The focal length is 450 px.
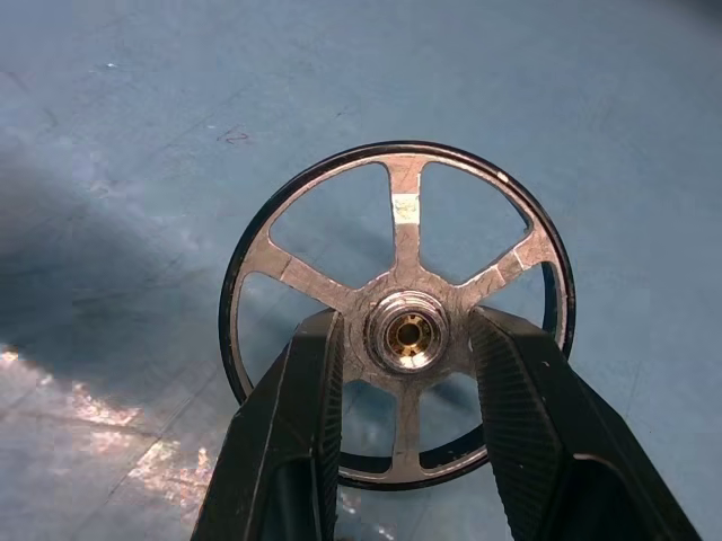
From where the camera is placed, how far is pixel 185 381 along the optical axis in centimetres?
12.8

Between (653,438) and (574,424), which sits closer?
(574,424)

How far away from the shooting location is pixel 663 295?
7.89 inches

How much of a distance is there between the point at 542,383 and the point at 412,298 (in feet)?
0.120

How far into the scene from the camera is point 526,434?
0.227 feet

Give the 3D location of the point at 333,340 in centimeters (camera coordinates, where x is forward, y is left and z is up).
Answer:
(8.1, 0.4, -1.3)

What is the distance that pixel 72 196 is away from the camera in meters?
0.152

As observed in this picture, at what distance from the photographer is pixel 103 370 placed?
0.125 m

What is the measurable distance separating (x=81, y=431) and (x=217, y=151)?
0.369 feet

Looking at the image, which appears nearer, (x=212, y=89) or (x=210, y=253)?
(x=210, y=253)

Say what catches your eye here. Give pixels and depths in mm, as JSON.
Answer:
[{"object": "shiny silver six-spoked rotor", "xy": [396, 310], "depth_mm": 99}]

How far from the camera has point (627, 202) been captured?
231mm

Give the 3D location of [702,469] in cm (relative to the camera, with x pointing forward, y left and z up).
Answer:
(15.8, -12.6, -7.2)

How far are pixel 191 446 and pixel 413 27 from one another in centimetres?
26.1

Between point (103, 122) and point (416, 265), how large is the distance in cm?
14.8

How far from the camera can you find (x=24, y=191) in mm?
149

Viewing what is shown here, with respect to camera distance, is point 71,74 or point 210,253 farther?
point 71,74

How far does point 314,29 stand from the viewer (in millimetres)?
242
